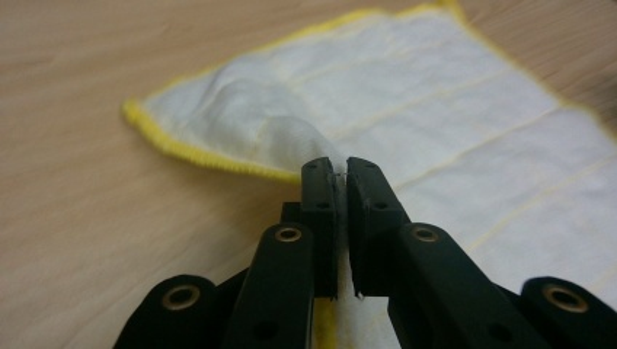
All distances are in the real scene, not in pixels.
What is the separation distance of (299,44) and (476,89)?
0.436 feet

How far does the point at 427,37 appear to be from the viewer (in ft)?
0.85

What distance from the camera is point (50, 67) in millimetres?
180

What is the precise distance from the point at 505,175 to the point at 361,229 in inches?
5.83

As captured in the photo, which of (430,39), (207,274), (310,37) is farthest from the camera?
(430,39)

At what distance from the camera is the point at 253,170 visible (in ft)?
0.50

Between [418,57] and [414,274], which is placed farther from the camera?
[418,57]

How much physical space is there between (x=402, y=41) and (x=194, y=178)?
194 millimetres

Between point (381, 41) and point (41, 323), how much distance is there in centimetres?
25.7

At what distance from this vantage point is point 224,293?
0.205 ft

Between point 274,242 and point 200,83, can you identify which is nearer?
point 274,242

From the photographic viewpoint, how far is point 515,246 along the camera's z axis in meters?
0.16

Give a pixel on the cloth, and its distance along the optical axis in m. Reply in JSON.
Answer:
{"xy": [437, 109], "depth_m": 0.210}

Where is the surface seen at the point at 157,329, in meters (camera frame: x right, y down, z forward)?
(-0.024, 0.025, 0.051)

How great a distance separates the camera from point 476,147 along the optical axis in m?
0.19

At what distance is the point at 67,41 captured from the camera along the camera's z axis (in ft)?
0.64

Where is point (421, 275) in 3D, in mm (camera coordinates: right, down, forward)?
(21, 19, 59)

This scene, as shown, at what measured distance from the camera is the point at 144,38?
0.676 feet
